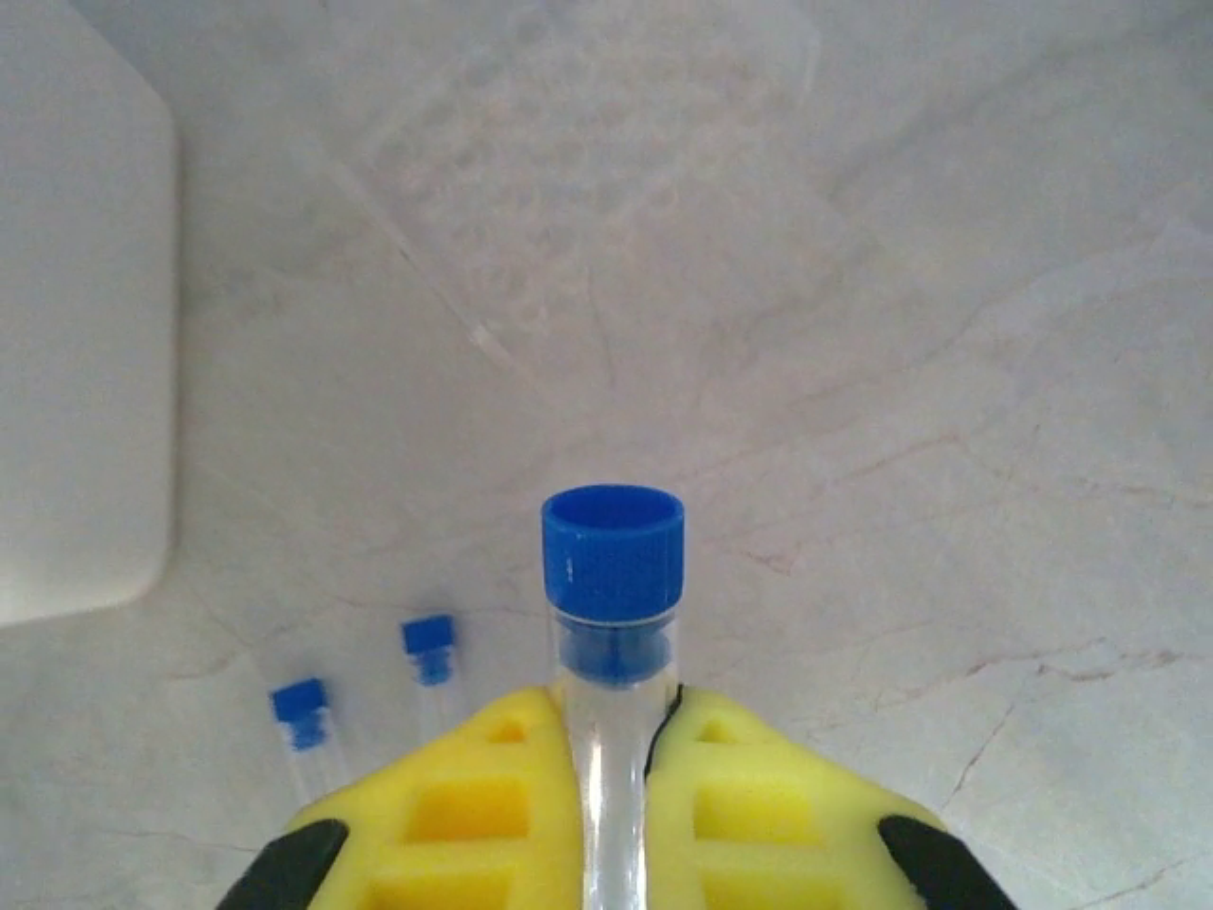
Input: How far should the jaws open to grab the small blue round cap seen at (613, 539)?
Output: 1.4 centimetres
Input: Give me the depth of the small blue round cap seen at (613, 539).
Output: 7.4 centimetres
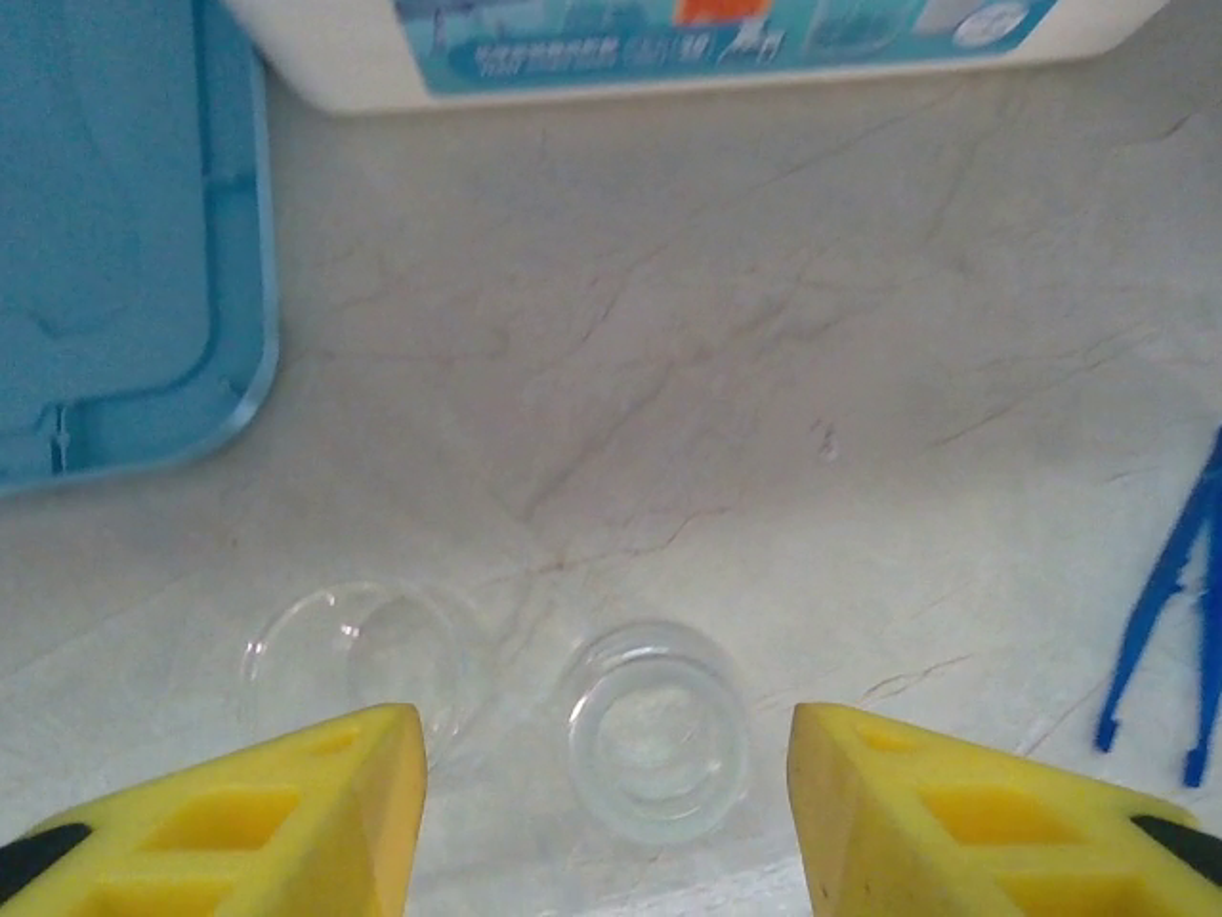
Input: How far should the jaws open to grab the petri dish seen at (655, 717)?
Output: 5.1 centimetres
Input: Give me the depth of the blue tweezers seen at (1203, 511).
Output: 22.0 centimetres
